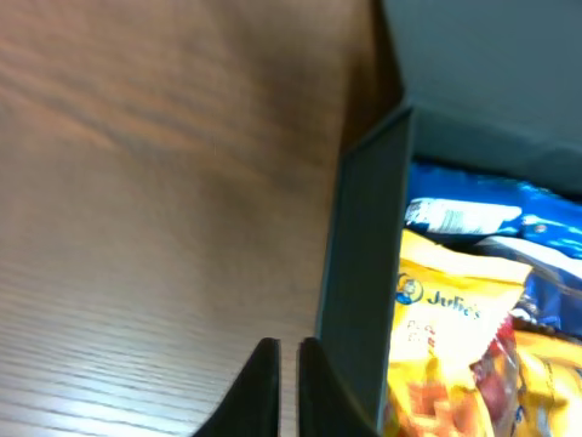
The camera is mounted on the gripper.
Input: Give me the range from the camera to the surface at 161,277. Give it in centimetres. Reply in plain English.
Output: Somewhere near 21.1 cm.
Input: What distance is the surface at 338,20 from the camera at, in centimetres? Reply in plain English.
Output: About 25.7 cm from the camera.
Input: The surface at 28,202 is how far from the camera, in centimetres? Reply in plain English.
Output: About 20.0 cm.
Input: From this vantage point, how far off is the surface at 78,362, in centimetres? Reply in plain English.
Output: 19.6 cm, roughly.
